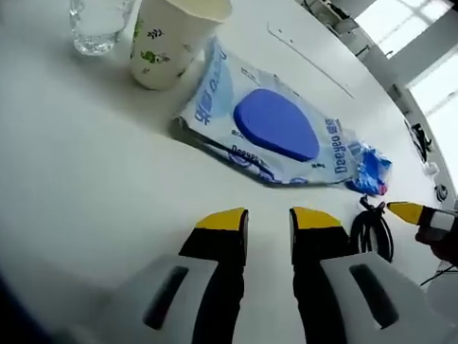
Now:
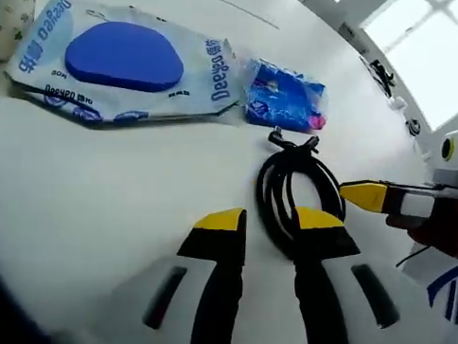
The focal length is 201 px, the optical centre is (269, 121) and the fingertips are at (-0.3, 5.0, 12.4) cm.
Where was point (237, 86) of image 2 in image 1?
[352, 165]
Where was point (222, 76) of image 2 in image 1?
[342, 155]
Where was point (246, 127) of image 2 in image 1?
[347, 191]
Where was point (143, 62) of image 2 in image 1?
[296, 136]
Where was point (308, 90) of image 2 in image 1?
[379, 164]
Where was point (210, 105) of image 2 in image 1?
[335, 176]
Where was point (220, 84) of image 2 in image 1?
[340, 161]
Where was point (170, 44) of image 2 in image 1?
[308, 120]
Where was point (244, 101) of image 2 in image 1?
[355, 176]
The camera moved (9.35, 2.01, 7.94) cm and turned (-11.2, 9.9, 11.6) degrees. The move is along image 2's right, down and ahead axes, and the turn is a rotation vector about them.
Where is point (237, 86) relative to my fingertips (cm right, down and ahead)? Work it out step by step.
Same point in image 1: (352, 165)
Lens distortion: too large to triangulate
Depth ≈ 17.1 cm
Right of the camera = (x - centre x) * depth / focal length = (237 - 269) * 17.1 / 201 = -2.7 cm
Down from the camera = (y - centre y) * depth / focal length = (86 - 121) * 17.1 / 201 = -3.0 cm
From the fingertips = (right, down, depth) - fingertips = (-2.7, -3.0, 17.1) - (-0.3, 5.0, 12.4) = (-2.4, -8.0, 4.7) cm
If I closed now, would that point be between the fingertips? no
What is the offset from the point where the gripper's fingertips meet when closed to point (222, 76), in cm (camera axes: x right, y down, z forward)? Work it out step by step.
Same point in image 1: (342, 155)
Lens distortion: too large to triangulate
Depth ≈ 17.7 cm
Right of the camera ≈ -4.3 cm
Down from the camera ≈ -4.2 cm
From the fingertips = (right, down, depth) - fingertips = (-4.3, -4.2, 17.7) - (-0.3, 5.0, 12.4) = (-4.0, -9.2, 5.3) cm
If I closed now, would that point be between the fingertips? no
